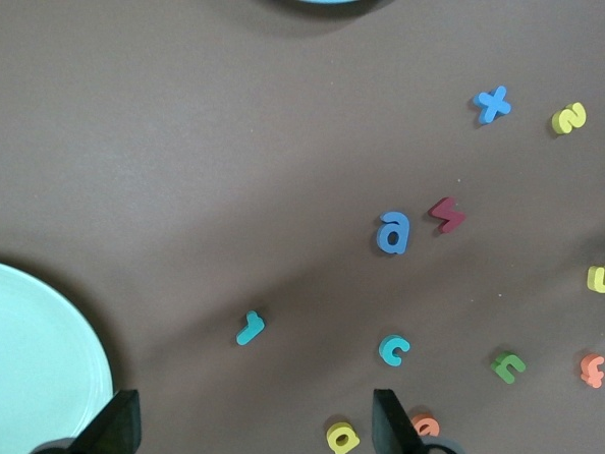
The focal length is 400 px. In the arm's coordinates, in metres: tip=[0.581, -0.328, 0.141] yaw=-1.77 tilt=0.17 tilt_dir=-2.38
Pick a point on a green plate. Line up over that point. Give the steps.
Green plate: at (33, 377)
Going straight down, the gripper lands at: (242, 294)
Offset right in the image ≈ -0.155 m
Offset up in the image ≈ -0.050 m
Image right, in the arm's axes = (cos(yaw), sin(yaw)) = (cos(-1.77), sin(-1.77)) = (-0.198, -0.980)
Image up, in the arm's axes = (-sin(yaw), cos(yaw)) = (0.980, -0.198)
Move = offset right * image right + offset up * image up = -0.155 * (-0.198, -0.980) + (-0.050) * (0.980, -0.198) = (-0.018, 0.162) m
Goal = tip + move = (0.581, -0.328) + (-0.018, 0.162) = (0.563, -0.166) m
Length of the move = sqrt((-0.018)^2 + 0.162^2) = 0.163 m
Lined up already (within 0.02 m)? 0.163 >= 0.02, so no
